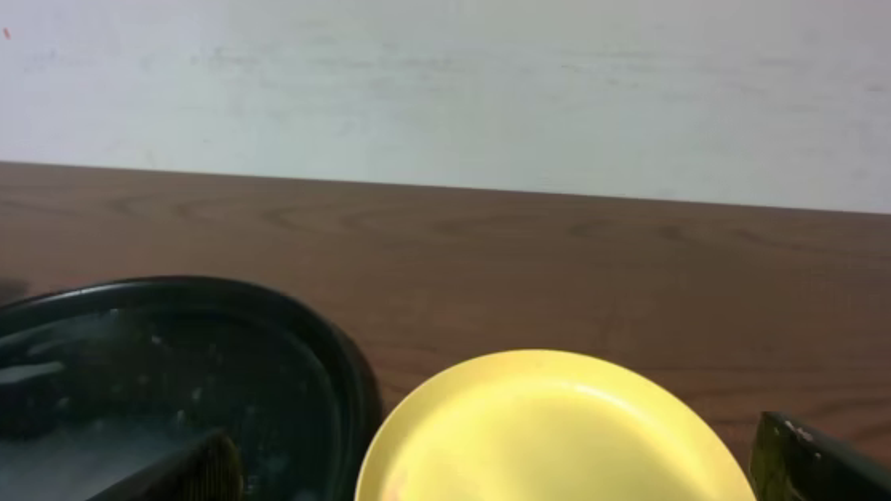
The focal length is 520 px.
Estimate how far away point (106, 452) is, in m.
0.290
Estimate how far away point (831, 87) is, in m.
0.504
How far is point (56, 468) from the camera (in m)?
0.281
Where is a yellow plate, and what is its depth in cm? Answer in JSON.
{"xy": [543, 463], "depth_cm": 27.6}
